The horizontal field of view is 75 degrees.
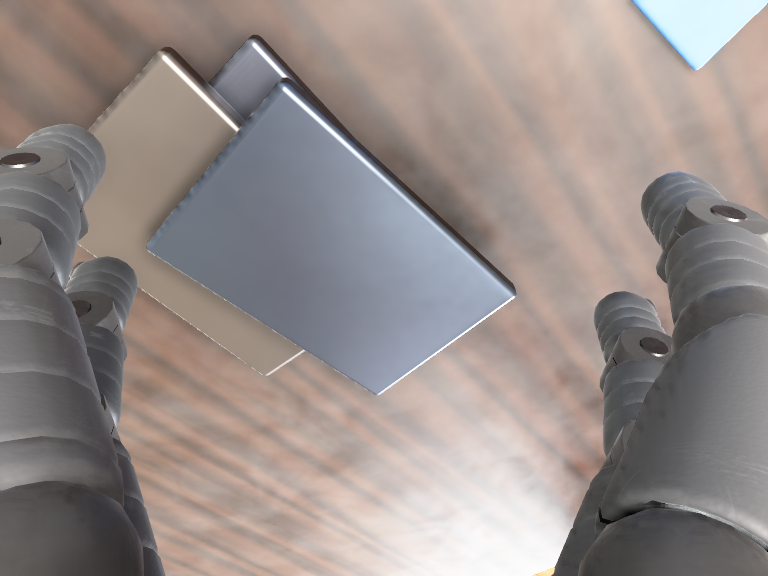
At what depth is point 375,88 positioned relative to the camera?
19.4 cm

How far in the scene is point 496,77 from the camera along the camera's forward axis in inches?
7.60

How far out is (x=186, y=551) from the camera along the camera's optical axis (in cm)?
40.0

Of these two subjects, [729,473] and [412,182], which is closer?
[729,473]

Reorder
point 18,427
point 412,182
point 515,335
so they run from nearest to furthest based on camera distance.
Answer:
point 18,427 → point 412,182 → point 515,335

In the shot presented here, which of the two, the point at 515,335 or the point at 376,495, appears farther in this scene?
the point at 376,495

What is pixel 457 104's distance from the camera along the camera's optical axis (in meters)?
0.199

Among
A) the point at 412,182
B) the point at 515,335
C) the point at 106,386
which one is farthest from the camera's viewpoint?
the point at 515,335

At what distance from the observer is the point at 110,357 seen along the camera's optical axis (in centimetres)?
11.2

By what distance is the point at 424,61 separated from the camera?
18.9cm

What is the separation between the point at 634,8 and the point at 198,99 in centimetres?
15.8

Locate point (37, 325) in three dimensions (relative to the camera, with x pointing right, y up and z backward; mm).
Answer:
(-42, -5, -61)

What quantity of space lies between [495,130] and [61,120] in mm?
172

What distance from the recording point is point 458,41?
0.607 feet

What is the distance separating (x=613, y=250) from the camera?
0.242 meters

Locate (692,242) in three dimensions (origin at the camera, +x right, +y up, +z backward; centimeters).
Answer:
(5.9, 0.9, -9.7)

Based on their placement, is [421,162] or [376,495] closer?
[421,162]

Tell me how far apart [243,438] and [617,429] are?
0.261 meters

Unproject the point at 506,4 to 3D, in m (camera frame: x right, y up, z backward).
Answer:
(0.043, 0.100, -0.178)

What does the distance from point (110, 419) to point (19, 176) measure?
48mm

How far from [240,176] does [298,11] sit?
61 millimetres

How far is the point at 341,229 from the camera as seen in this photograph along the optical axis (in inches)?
7.73

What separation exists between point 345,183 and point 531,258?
10.6 centimetres
